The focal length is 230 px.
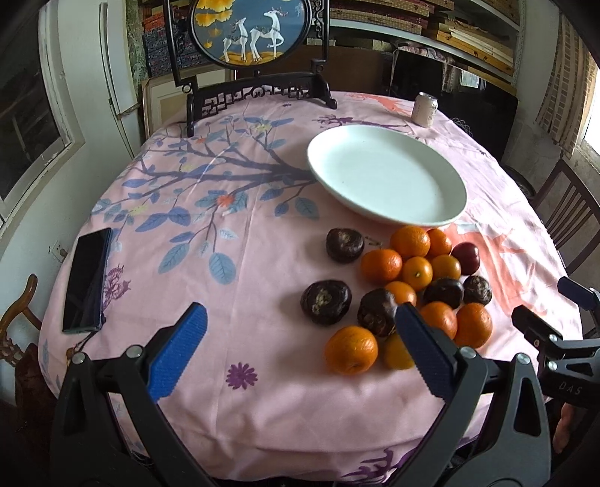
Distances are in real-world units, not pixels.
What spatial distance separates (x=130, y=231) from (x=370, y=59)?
1305mm

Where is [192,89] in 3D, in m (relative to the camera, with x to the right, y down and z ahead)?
(-0.256, -0.354, 0.422)

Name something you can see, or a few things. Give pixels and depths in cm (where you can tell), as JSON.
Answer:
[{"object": "framed deer screen", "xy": [255, 38]}, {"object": "red plum", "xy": [466, 258], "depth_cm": 20.7}, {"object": "black phone", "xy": [86, 280]}, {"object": "empty white plate", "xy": [386, 181], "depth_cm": 32.2}, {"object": "drink can", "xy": [424, 109], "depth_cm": 47.0}]

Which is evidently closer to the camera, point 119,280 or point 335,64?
point 119,280

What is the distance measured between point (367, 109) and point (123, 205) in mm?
623

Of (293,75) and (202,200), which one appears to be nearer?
(202,200)

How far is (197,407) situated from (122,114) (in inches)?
60.82

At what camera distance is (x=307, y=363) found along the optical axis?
0.172 meters

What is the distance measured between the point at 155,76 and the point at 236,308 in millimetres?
1567

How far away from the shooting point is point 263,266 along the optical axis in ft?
0.769

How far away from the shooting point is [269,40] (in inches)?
15.96

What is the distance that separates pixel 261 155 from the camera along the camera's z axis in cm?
37.3

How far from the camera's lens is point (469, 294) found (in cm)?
19.5

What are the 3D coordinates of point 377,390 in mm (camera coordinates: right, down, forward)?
(64, 126, 152)

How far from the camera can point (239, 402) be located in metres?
0.145

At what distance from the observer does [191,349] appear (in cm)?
8.8

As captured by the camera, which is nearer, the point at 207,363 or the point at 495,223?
the point at 207,363

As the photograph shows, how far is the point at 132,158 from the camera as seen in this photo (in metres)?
1.154
